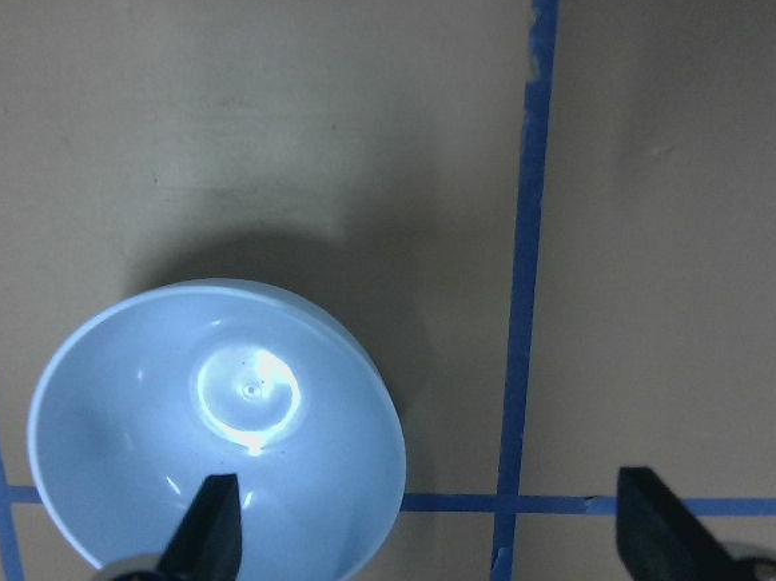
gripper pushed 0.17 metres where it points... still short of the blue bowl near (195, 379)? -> No.
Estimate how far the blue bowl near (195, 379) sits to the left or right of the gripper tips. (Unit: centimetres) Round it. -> Best guess: 9 centimetres left.
